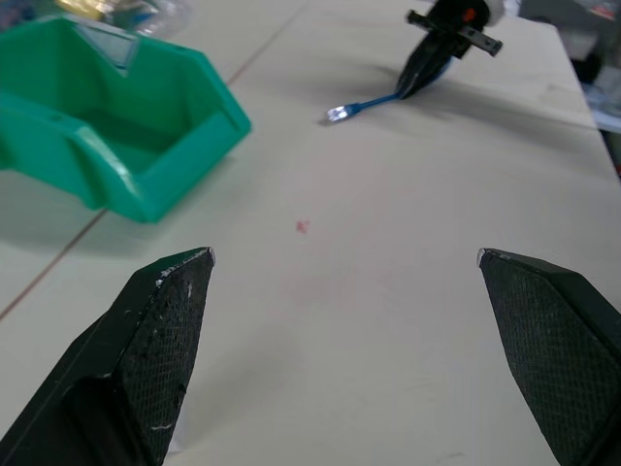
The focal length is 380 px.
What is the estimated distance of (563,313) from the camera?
69 millimetres

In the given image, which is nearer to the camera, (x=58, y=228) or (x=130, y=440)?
(x=130, y=440)

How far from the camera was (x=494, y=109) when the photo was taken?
1.321ft

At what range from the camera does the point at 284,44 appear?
0.456m

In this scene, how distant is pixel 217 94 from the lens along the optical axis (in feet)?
0.897

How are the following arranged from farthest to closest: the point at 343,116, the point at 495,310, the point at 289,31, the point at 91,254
the point at 289,31 → the point at 343,116 → the point at 91,254 → the point at 495,310

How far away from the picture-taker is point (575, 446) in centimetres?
6.5

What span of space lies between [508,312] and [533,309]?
0.034ft

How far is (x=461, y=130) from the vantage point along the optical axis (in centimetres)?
36.8

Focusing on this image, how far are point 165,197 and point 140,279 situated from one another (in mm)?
178

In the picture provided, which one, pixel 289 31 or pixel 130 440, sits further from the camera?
pixel 289 31

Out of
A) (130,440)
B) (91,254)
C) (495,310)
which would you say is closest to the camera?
(130,440)

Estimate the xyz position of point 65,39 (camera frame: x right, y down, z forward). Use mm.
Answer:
(-188, -151, 292)

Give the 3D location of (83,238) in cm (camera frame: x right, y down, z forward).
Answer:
(-14.7, 0.3, 24.7)

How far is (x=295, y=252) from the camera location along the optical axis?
0.826 feet

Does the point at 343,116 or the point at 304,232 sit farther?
the point at 343,116

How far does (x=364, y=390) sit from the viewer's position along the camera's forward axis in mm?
190

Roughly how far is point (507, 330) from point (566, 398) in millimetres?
22

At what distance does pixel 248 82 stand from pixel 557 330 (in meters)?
0.384

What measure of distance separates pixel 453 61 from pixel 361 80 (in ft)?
0.452

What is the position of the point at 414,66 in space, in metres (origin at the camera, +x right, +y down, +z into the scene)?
(0.107, -0.172, 0.389)

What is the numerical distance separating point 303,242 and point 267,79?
0.223m

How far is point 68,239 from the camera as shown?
0.245 m
